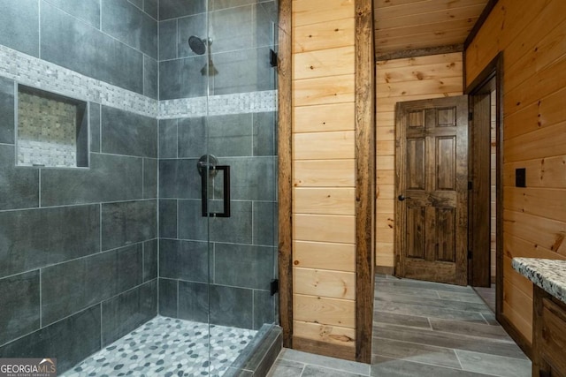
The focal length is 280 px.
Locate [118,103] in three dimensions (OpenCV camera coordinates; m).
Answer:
(-1.11, -0.57, 1.92)

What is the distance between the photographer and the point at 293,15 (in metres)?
1.83

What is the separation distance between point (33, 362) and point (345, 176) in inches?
76.7

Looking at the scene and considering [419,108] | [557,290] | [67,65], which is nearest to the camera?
[557,290]

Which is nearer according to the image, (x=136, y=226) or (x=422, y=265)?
(x=136, y=226)

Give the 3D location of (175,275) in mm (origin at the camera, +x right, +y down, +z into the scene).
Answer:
(-828, 675, 2193)

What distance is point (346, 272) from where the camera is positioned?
1.74m

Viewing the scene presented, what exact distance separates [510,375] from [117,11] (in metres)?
3.26

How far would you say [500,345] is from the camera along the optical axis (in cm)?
187

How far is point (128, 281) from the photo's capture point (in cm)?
202

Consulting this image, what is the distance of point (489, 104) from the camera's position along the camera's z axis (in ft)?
9.59

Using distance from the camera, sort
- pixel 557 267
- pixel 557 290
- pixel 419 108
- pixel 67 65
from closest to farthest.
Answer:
pixel 557 290 < pixel 557 267 < pixel 67 65 < pixel 419 108

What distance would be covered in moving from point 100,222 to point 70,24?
3.85ft

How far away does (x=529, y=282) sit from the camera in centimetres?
178

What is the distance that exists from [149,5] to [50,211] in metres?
1.60

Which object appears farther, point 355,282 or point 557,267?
point 355,282

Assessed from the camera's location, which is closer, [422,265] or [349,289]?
[349,289]

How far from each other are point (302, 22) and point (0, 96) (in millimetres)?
1647

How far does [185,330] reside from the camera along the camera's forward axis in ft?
6.72

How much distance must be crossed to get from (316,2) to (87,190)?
183 centimetres

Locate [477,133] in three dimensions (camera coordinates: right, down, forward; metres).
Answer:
(2.01, -0.57, 2.95)

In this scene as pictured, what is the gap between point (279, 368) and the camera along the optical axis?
1636mm

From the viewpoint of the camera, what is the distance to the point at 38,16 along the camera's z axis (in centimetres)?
147
